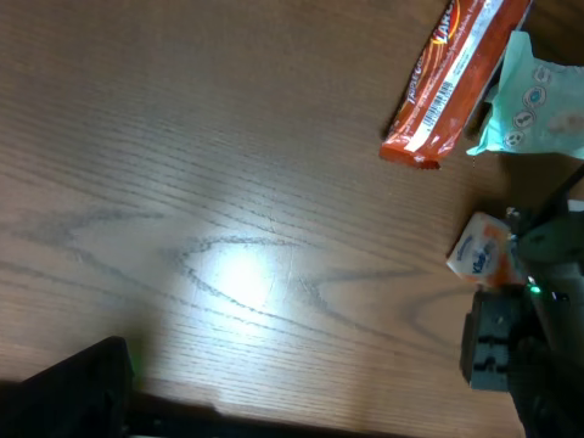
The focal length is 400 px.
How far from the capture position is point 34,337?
349mm

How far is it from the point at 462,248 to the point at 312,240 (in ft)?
0.42

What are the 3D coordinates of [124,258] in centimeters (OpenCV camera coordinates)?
(-13.2, 3.2, 32.3)

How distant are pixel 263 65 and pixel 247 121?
0.130 ft

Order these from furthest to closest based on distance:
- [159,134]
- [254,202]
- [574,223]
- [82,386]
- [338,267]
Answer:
[338,267]
[254,202]
[159,134]
[574,223]
[82,386]

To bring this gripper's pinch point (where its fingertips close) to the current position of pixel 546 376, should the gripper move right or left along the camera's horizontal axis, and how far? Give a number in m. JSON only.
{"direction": "right", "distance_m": 0.045}

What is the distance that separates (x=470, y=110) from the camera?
262 mm

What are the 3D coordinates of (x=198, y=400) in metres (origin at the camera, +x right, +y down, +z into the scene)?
(-0.089, 0.176, 0.386)

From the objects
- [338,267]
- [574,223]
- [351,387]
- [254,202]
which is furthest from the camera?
[351,387]

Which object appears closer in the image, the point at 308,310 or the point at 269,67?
the point at 269,67

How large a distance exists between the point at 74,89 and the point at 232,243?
15.3 cm

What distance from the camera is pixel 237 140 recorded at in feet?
0.95

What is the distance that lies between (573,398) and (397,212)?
255 millimetres

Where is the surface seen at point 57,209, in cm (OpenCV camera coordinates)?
(-17.4, -0.7, 30.5)

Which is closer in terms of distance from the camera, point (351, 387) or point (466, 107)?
point (466, 107)

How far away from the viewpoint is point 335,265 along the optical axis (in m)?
0.34

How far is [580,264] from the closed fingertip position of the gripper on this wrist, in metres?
0.12

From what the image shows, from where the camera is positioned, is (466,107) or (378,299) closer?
(466,107)

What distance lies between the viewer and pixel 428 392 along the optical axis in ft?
1.30

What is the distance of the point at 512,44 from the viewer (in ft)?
0.79

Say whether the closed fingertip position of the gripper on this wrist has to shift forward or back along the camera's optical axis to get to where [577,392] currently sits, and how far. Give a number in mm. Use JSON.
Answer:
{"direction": "back", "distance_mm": 29}

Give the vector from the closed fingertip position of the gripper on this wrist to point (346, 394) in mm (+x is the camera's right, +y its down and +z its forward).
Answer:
(49, 143, 298)

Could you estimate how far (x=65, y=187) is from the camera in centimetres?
29.9

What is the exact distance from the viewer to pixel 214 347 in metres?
0.36

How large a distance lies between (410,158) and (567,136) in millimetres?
109

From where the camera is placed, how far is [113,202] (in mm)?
305

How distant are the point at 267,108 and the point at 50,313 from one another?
0.811ft
